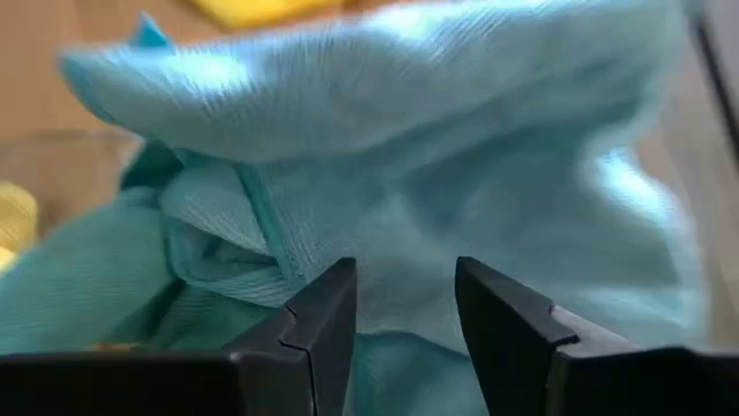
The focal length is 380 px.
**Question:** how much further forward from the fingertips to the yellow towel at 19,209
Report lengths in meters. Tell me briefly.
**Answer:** Around 0.080 m forward.

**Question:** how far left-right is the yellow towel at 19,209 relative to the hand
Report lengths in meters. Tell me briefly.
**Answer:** Best guess: 0.193 m left.

